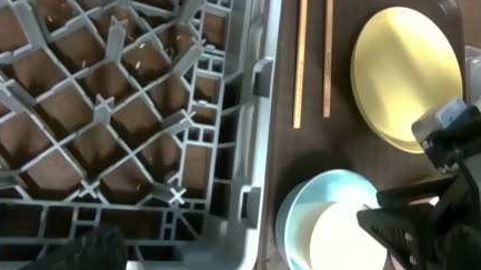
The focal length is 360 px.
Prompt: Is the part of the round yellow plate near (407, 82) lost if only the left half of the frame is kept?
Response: Yes

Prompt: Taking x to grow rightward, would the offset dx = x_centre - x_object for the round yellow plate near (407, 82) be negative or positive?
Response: Negative

